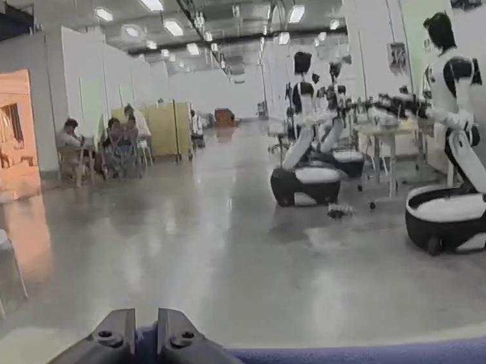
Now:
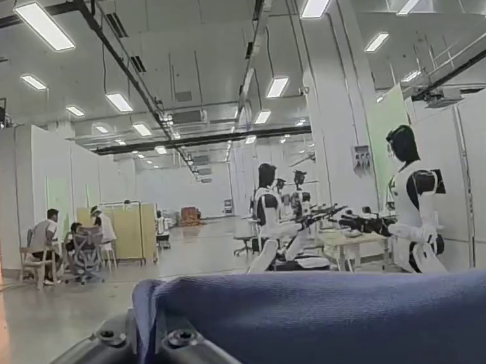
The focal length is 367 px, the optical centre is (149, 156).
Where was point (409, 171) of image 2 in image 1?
[446, 58]
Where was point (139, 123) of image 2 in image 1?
[170, 21]
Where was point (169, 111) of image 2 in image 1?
[200, 10]
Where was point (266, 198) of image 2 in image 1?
[302, 85]
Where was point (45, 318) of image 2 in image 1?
[85, 211]
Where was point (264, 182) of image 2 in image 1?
[299, 70]
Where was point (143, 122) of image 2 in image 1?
[174, 20]
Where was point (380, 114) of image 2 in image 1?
[417, 8]
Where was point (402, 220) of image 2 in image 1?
[439, 106]
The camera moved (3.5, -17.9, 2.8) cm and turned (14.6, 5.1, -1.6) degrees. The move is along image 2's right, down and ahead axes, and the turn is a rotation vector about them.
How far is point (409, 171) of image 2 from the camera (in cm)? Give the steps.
Same point in image 1: (446, 58)
Lens distortion: too large to triangulate
Depth by eye ≈ 201.8 cm
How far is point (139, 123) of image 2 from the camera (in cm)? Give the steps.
Same point in image 1: (170, 21)
Lens distortion: too large to triangulate
Depth by eye ≈ 825.2 cm
